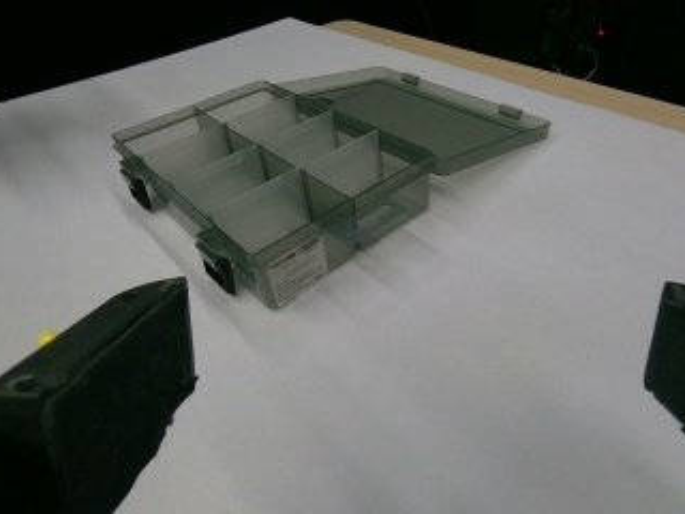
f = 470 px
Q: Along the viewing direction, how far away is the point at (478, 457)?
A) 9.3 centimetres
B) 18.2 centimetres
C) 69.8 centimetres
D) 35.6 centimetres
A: B
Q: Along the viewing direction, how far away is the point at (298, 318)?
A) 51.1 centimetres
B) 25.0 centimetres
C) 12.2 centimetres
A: B
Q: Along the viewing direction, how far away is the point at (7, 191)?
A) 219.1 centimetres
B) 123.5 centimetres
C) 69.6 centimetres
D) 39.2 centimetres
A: D
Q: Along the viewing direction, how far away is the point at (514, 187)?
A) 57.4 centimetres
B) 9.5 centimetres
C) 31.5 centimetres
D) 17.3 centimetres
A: C
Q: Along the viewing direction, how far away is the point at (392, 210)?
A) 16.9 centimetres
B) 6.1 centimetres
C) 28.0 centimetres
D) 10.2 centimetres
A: C
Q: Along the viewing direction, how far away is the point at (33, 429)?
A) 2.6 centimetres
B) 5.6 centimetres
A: B
